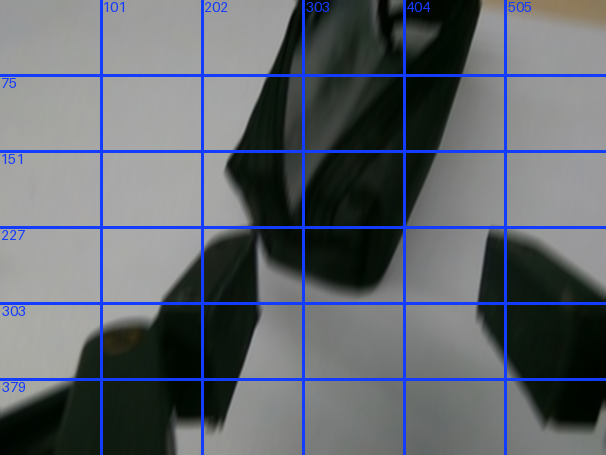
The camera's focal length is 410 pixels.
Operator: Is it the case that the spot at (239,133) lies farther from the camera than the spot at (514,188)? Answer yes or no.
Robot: Yes
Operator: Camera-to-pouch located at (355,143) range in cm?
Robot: 14.4
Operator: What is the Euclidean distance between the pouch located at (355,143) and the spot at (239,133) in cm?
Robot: 13.1
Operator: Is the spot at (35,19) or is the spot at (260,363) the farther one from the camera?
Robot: spot at (35,19)
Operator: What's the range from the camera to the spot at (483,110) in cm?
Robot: 24.4
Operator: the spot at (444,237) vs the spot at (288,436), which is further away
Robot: spot at (444,237)
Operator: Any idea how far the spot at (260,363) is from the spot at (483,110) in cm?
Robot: 19.4
